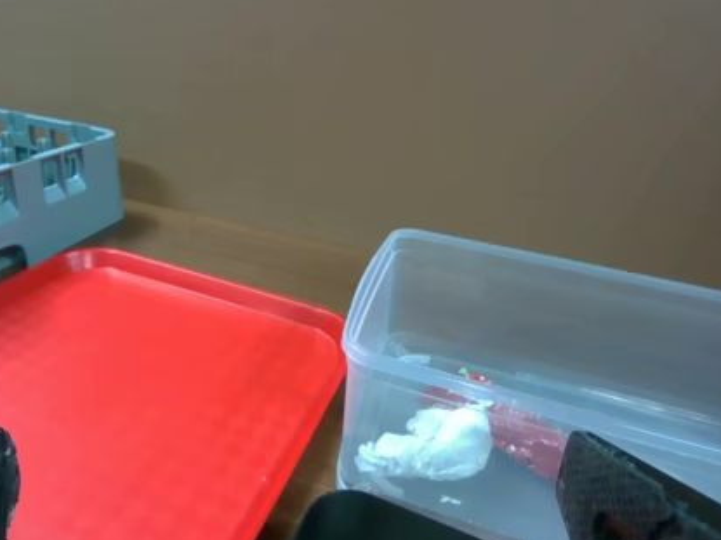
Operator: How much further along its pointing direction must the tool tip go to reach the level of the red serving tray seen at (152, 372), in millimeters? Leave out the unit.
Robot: 256
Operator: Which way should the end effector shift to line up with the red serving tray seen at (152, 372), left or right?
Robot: left
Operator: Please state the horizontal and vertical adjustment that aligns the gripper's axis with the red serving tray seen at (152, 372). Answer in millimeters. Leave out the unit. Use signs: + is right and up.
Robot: (-99, -175)
